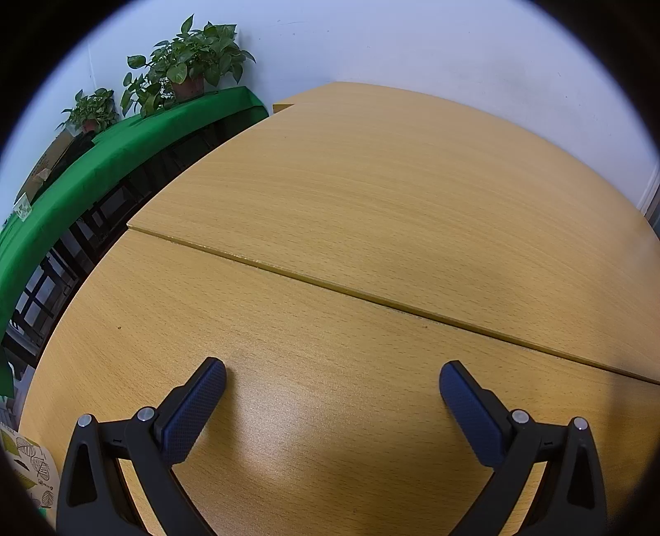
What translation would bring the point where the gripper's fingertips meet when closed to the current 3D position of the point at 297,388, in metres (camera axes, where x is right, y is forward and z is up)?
(-0.014, -0.030, -0.008)

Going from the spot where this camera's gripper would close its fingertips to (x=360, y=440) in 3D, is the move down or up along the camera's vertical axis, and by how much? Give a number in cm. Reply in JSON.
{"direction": "down", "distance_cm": 2.7}

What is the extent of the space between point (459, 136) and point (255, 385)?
15.65 inches

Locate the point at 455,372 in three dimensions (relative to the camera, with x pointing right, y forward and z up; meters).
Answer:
(0.050, 0.089, -0.034)

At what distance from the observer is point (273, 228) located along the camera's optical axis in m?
0.16

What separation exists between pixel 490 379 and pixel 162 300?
18.3 cm

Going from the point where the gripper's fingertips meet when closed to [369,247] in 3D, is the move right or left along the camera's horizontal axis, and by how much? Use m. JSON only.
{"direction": "right", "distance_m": 0.023}

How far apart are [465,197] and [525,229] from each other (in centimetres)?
6.1

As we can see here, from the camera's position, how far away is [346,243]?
15.0 centimetres

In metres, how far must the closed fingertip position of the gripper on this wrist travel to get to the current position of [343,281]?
0.04

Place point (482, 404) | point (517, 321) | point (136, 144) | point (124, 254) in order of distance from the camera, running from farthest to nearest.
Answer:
point (136, 144), point (124, 254), point (517, 321), point (482, 404)

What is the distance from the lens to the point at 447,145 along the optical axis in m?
0.26

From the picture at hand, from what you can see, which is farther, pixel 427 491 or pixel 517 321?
pixel 517 321

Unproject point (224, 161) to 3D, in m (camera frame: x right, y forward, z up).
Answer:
(-0.113, 0.228, 0.131)

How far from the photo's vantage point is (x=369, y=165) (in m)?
0.21

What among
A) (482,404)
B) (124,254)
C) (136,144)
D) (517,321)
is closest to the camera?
(482,404)

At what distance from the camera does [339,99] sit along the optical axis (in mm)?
401

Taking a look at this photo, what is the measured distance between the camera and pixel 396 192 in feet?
0.61

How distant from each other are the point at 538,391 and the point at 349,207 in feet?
0.55

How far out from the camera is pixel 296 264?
5.50 inches

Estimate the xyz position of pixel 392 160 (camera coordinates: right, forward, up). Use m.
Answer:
(0.060, 0.221, 0.122)

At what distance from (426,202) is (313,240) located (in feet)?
0.31

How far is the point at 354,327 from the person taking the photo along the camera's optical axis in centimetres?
11.8

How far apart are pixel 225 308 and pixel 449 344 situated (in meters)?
0.11

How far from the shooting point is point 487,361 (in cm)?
10.5

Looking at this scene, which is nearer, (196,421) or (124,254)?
(196,421)

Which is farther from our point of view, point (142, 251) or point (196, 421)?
point (142, 251)
